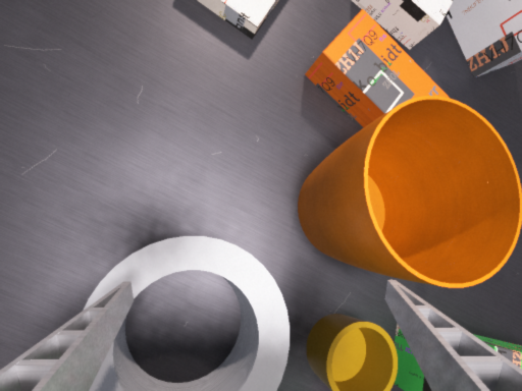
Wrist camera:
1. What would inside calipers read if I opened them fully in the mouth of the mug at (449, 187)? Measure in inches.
4
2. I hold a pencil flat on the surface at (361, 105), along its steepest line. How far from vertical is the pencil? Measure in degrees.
0
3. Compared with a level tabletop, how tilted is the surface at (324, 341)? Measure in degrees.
87
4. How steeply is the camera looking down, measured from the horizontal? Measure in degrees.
72
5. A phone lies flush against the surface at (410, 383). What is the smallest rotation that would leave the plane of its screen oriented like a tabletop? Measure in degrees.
90
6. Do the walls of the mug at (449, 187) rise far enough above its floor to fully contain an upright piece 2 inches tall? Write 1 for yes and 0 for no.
1
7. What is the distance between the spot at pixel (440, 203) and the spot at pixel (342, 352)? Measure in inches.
5
